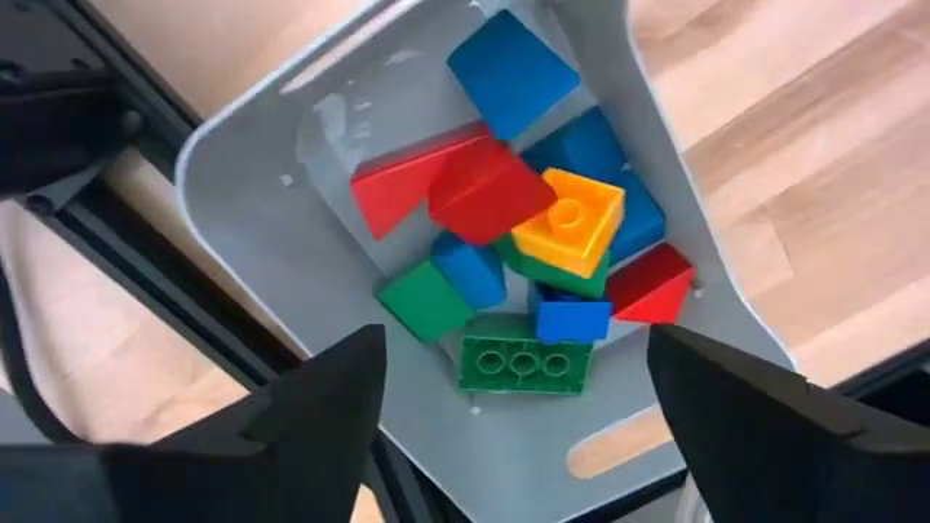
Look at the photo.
Q1. Sweeping a sheet leftward across the whole view, which ends up covered last: the small green block at <417, 297> or the orange block at <563, 237>?
A1. the small green block

Q2. Which way would a fan aimed from the small green block at <417, 297> at the orange block at <563, 237> push the air, left or right as seen by the camera?
A2. right

